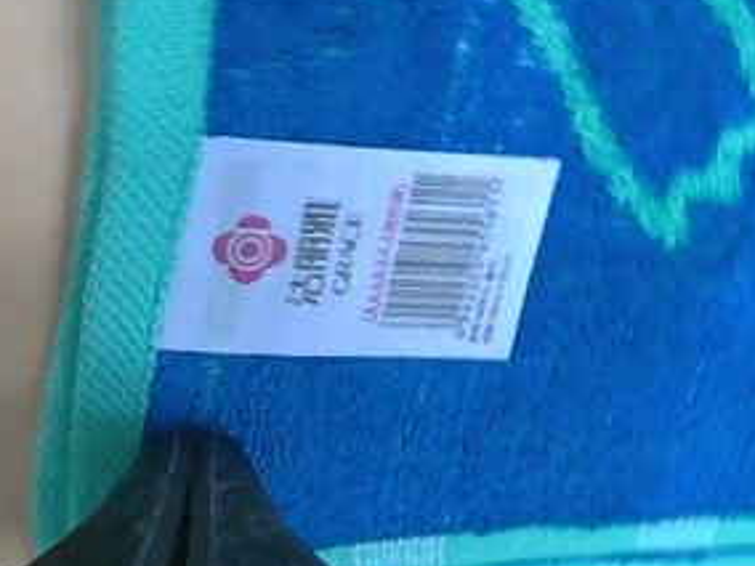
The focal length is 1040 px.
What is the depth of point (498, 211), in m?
0.142
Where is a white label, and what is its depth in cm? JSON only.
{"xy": [320, 251], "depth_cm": 13.9}
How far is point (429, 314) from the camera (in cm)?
14.7
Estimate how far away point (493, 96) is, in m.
0.135
